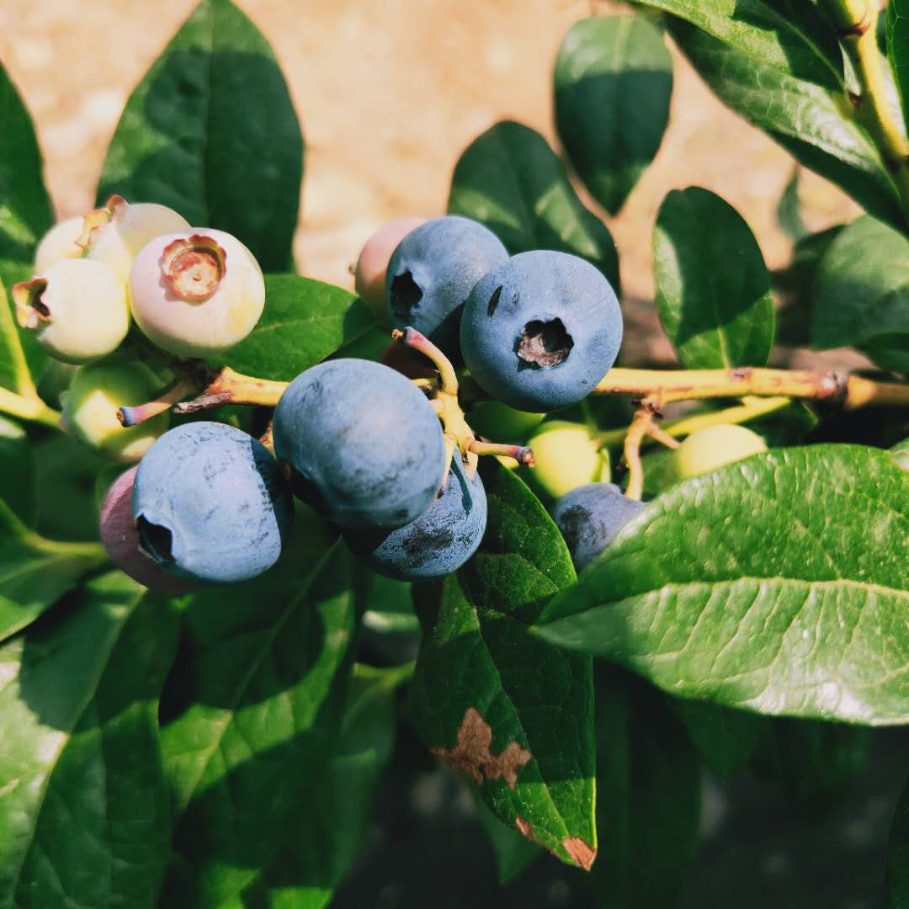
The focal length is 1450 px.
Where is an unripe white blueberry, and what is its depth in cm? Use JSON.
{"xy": [196, 291], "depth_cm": 13.2}
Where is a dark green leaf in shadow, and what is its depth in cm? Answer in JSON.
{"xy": [613, 101], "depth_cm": 20.1}
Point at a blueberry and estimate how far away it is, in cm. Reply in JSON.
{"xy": [359, 443], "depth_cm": 12.0}
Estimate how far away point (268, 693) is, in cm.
17.1
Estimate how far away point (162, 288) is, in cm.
13.2
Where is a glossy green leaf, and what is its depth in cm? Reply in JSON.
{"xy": [509, 677], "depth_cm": 14.1}
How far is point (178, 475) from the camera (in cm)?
12.5
